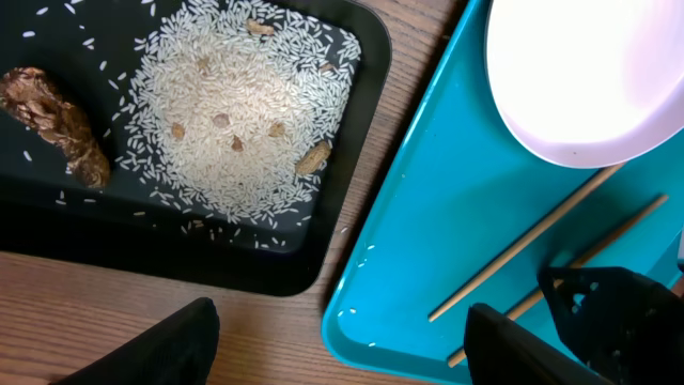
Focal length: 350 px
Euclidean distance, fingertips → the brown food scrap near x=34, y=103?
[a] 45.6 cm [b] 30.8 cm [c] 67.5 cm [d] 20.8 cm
d
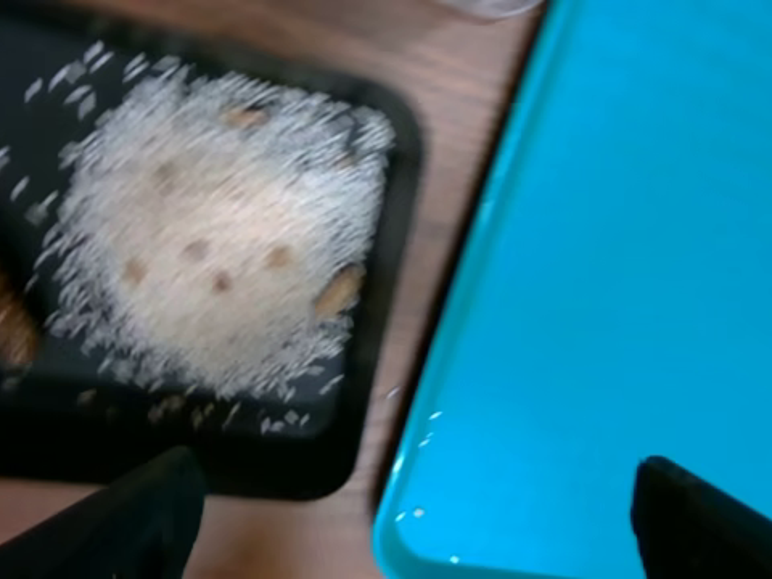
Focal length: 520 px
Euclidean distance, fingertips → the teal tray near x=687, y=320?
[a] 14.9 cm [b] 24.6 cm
b
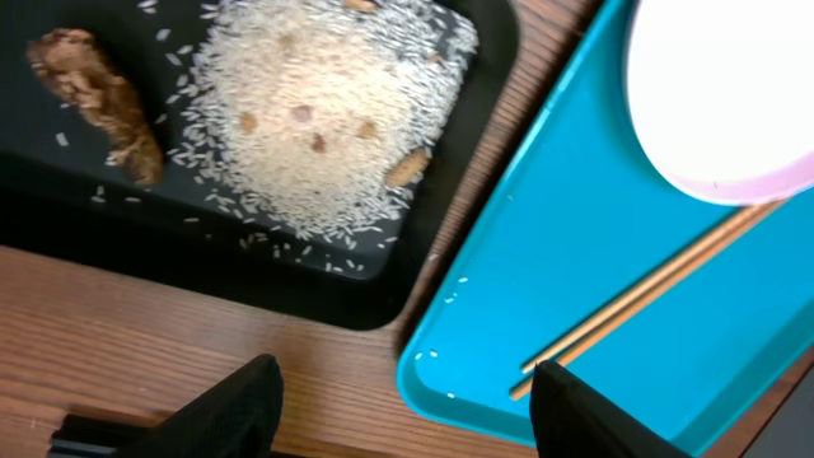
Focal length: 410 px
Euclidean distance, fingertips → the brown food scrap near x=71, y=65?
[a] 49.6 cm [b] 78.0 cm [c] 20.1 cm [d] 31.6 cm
c
